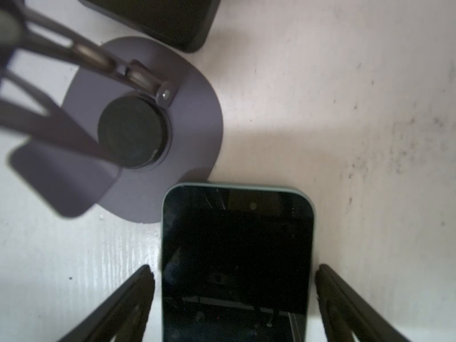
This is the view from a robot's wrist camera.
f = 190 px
fingertips to the phone stand seen at (144, 126), forward component along the tool axis only?
A. 3.0cm
B. 1.1cm
C. 1.9cm
A. 3.0cm
What's the planar correction from the current tool axis to the phone stand seen at (144, 126)?
A. 4.5cm to the left, 6.2cm down
B. 4.5cm to the right, 6.2cm up
C. 4.5cm to the right, 6.2cm down
D. 4.5cm to the left, 6.2cm up
D. 4.5cm to the left, 6.2cm up
